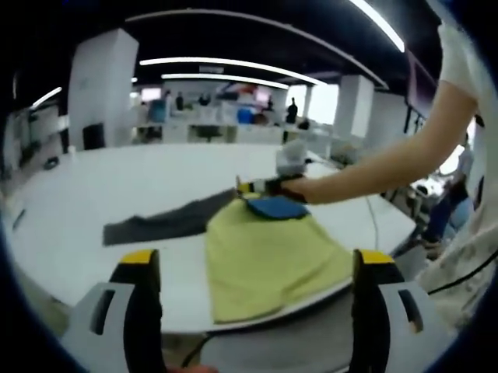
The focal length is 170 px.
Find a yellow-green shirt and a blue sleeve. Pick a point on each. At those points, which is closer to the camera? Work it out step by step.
Yellow-green shirt: at (265, 259), depth ≈ 34.7 cm
Blue sleeve: at (277, 207), depth ≈ 54.3 cm
Depths: 34.7 < 54.3
Answer: yellow-green shirt
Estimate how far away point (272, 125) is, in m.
2.772
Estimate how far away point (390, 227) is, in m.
0.484
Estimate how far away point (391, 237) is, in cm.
42.9
